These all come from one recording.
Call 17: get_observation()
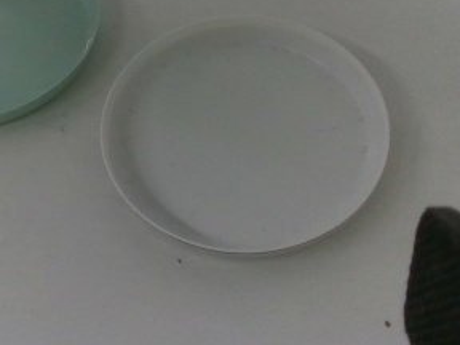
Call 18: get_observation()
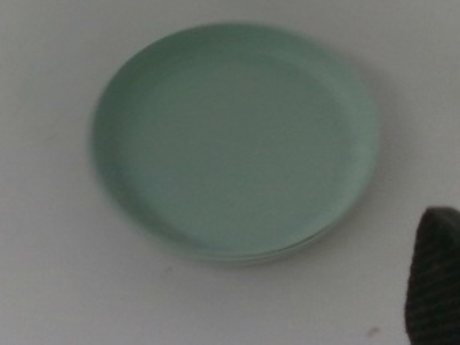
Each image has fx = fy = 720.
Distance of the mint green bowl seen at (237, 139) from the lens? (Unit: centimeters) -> 48.8 cm
